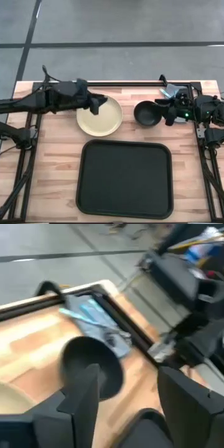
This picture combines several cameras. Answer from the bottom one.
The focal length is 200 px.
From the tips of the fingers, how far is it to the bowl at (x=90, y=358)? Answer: About 399 millimetres from the bowl at (x=90, y=358).
